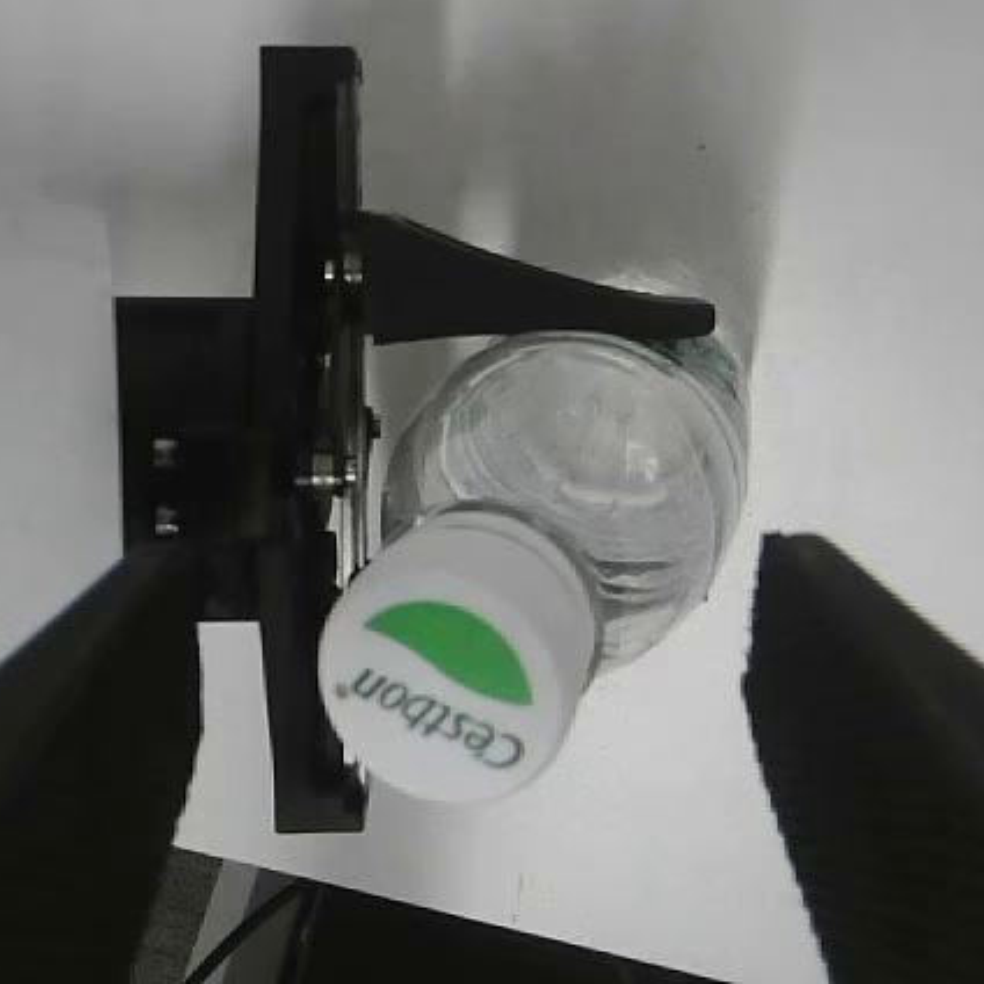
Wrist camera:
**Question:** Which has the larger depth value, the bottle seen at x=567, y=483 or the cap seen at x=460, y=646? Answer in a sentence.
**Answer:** Comparing how far the bottle seen at x=567, y=483 and the cap seen at x=460, y=646 are from the camera, the farther is the bottle.

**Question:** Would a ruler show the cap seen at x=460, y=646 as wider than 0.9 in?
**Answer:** Yes.

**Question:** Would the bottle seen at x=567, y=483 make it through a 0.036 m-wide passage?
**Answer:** No.

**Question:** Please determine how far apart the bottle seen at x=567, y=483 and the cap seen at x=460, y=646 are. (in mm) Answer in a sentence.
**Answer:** The bottle seen at x=567, y=483 and the cap seen at x=460, y=646 are 63 mm apart.

